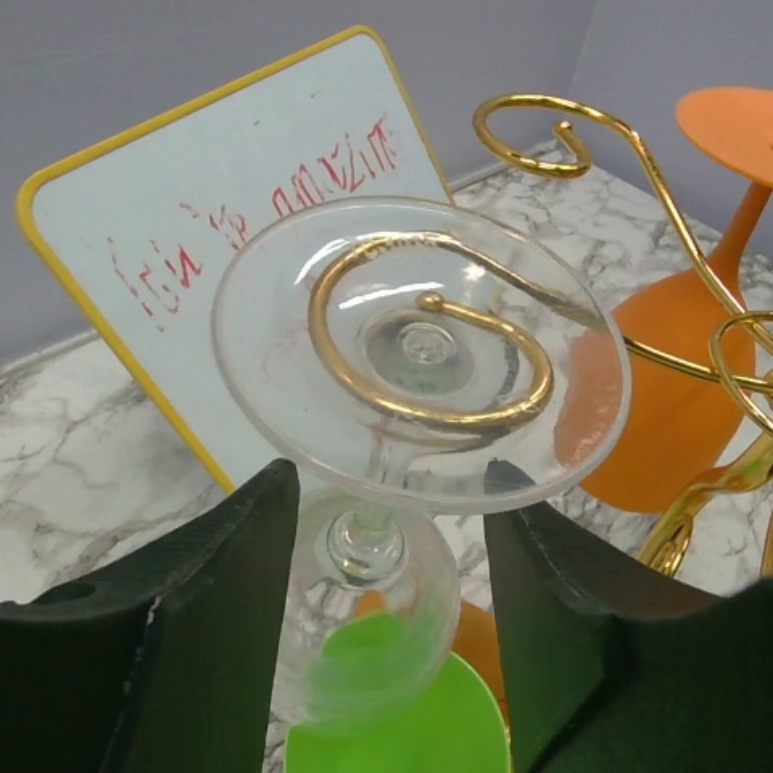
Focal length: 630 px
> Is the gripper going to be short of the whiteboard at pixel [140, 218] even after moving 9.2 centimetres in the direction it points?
yes
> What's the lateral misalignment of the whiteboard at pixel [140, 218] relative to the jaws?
That's 14.7 centimetres to the left.
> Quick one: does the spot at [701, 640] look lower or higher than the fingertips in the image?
In the image, the spot at [701, 640] appears lower than the fingertips.
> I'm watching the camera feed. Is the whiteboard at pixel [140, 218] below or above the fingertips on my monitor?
In the image, the whiteboard at pixel [140, 218] is above the fingertips.
